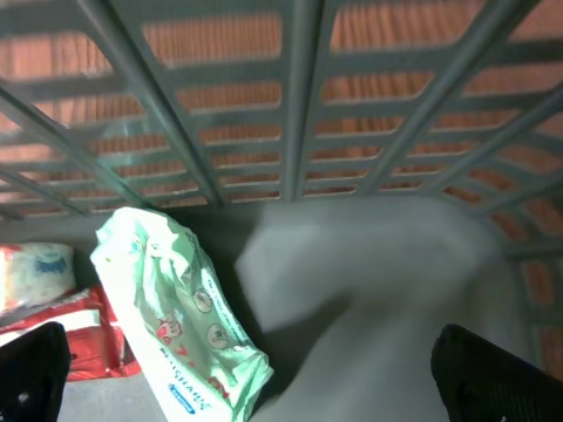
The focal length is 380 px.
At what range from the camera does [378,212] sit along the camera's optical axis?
19.8cm

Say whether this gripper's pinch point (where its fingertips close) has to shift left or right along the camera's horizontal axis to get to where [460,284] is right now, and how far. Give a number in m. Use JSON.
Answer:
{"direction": "right", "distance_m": 0.098}

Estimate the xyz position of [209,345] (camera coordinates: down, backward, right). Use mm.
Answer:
(64, -179, -35)

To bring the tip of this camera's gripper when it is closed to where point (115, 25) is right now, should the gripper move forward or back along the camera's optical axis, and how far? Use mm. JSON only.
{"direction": "back", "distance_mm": 29}

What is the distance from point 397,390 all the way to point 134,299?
0.134 metres

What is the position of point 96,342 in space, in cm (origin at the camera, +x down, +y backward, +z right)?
(6.6, -18.2, -9.3)

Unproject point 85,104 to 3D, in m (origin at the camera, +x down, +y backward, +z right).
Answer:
(-0.026, -0.090, -0.049)

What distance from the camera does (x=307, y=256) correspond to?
0.201 metres

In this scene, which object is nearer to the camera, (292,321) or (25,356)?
(25,356)

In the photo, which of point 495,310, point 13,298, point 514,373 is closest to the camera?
point 514,373

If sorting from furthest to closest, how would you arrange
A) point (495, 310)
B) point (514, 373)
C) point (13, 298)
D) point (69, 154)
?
point (495, 310), point (13, 298), point (69, 154), point (514, 373)

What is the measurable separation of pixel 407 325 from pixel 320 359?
0.047m

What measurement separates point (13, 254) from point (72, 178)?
0.052 metres

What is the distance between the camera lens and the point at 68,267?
7.60 inches

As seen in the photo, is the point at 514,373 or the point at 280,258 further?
the point at 280,258

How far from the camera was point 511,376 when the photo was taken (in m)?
0.073

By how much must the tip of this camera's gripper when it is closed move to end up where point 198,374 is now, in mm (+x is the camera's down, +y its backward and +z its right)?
(37, -66, -27)

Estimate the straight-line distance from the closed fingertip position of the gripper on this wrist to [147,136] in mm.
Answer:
67

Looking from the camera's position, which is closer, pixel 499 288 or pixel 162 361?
pixel 162 361

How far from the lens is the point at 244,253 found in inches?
7.87

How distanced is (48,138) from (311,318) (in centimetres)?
14.5

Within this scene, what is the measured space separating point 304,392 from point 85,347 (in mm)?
112

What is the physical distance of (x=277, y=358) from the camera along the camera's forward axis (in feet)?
0.638

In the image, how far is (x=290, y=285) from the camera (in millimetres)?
199

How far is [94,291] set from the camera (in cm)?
19.5

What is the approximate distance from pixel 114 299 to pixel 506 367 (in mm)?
150

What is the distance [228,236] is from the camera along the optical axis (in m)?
0.200
